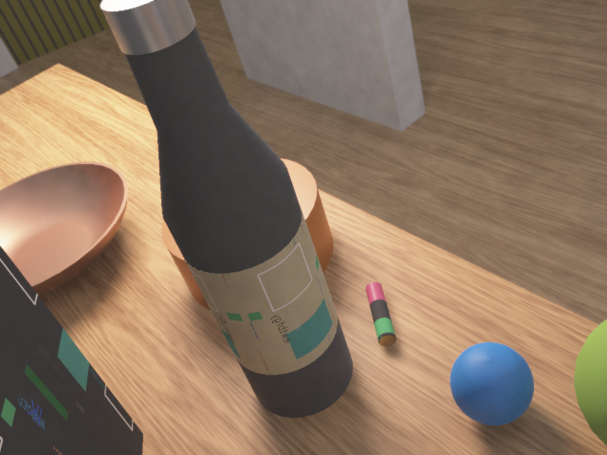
How far does the camera sit from the bowl near 61,220? I need it in cm. Reply in plain English.
Close to 56.6 centimetres.

Is it the battery near 380,314 or the ball near 491,383 that's farther from the camera? Reply in plain English.
Looks like the battery.

Need depth of the bottle near 234,216 from the camera. I need it in cm. Reply in plain English.
Approximately 26.9 centimetres.

Depth estimate for point 235,112, please. I need it in cm. Reply in plain English.
Roughly 27.1 centimetres from the viewpoint.

So how far away from us is point 42,344 in this picture? I need it in cm. Reply in plain English.
Somewhere near 29.1 centimetres.

point 238,430 or point 300,132 nearer to camera
Reply in plain English.
Point 238,430 is closer.

